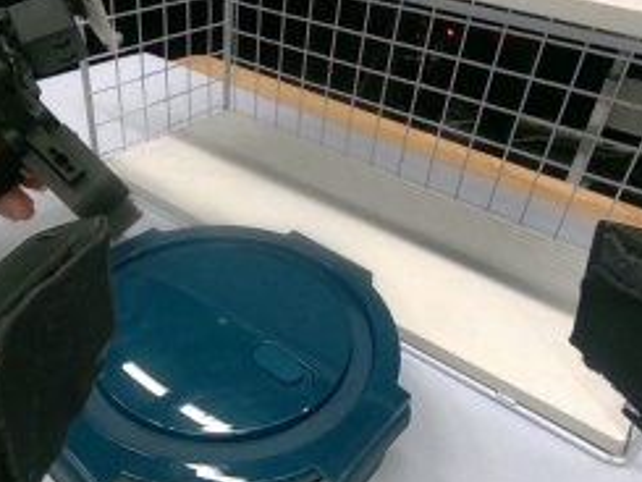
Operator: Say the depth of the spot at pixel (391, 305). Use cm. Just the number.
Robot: 34.3
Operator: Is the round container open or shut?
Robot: Shut
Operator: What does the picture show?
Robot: A round, dark teal lidded container sits on a white surface in front of a wire-grid rack with a pale board, with dark gripper fingers at the edges.
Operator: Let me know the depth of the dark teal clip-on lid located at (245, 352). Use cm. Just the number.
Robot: 22.4
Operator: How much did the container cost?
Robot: I can't tell its price from the photo.
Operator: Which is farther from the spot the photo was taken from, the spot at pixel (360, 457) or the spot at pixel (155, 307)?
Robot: spot at pixel (155, 307)
